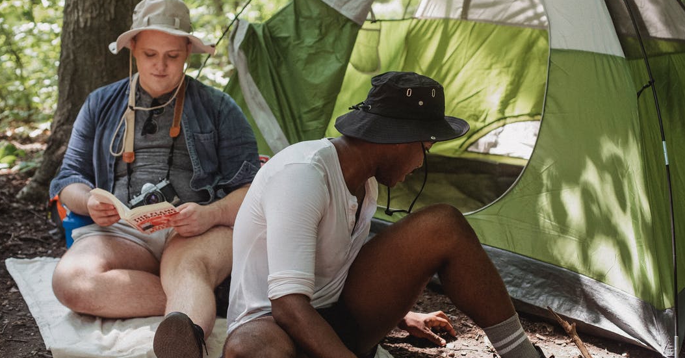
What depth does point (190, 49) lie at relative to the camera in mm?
2635

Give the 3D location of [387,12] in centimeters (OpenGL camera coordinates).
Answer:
(28, 106, -440)

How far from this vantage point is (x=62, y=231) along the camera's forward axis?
139 inches

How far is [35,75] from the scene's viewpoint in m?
6.62

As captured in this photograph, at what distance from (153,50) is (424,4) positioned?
7.54 feet

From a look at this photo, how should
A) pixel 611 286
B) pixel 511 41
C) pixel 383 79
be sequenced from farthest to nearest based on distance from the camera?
pixel 511 41, pixel 611 286, pixel 383 79

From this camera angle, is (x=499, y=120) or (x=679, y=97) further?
(x=499, y=120)

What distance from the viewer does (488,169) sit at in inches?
163

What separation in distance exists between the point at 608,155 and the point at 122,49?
8.69 ft

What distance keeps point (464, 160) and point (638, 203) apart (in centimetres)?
189

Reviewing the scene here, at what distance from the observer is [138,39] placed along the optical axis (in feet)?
8.37

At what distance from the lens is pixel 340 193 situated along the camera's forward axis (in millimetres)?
1720

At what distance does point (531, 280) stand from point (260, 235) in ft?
4.57

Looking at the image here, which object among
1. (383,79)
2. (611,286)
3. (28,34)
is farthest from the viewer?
(28,34)

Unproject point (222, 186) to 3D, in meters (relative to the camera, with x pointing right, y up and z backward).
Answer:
(-0.45, -0.03, -2.60)

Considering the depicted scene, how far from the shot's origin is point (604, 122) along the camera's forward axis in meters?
2.55

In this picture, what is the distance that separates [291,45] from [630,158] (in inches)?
72.7

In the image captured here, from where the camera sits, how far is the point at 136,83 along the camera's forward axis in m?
2.66

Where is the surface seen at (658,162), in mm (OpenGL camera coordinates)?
(1136, 58, -2471)

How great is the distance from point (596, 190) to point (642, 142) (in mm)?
238

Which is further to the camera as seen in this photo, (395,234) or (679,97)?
(679,97)

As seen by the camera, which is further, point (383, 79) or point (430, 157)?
point (430, 157)

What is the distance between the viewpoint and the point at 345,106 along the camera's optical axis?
399cm
